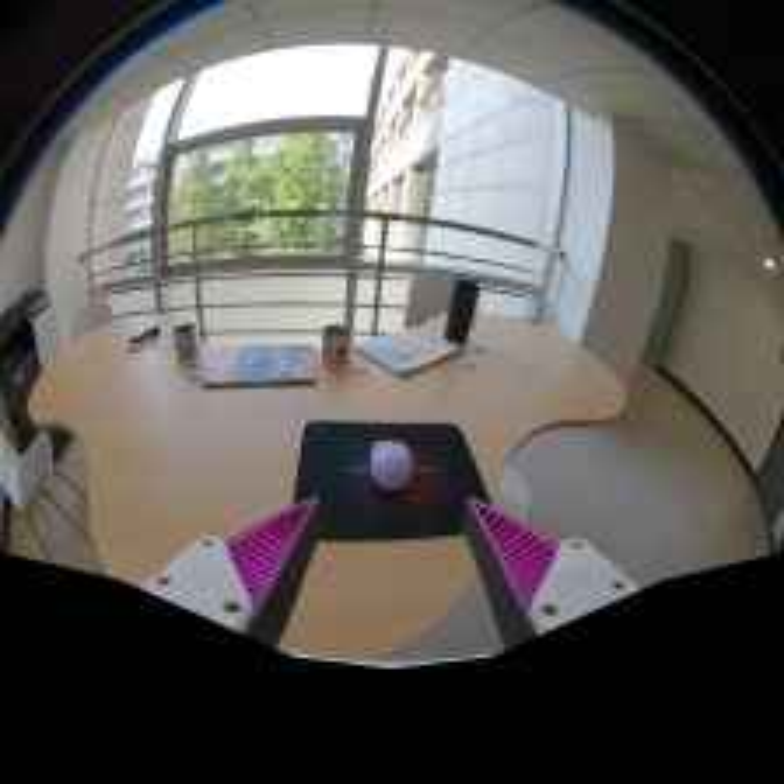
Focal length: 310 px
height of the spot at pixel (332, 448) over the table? ~0.0 cm
